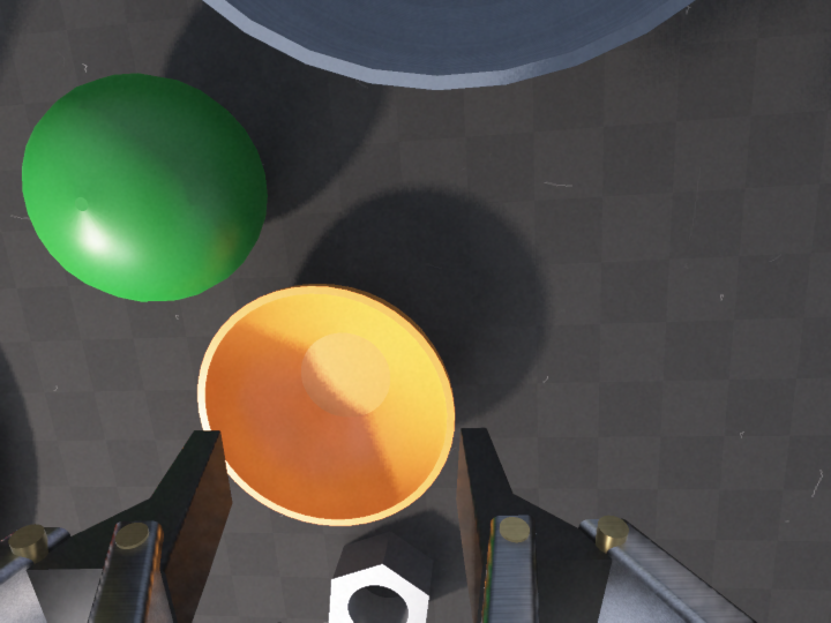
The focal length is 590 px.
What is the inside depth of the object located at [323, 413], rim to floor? 3 centimeters.
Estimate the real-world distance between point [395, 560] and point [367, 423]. 6 centimeters.
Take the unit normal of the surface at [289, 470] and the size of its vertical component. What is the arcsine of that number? 33 degrees.
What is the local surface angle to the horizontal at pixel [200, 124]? 65 degrees.
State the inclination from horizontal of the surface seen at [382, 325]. 42 degrees.
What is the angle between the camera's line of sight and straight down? 18 degrees.
